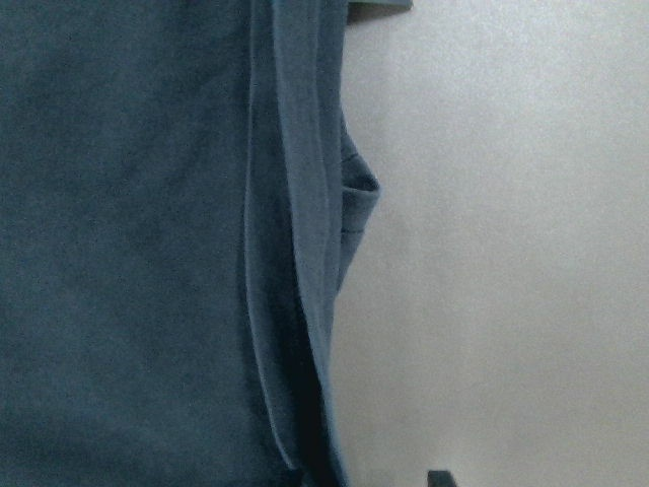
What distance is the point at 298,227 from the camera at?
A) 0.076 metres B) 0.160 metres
B
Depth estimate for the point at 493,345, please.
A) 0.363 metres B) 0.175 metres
B
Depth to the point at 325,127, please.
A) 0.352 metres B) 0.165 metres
B
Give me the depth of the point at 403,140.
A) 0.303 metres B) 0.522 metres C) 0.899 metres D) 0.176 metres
D
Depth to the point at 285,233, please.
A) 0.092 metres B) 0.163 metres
B
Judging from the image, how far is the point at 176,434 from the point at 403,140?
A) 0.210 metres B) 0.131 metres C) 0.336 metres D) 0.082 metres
B
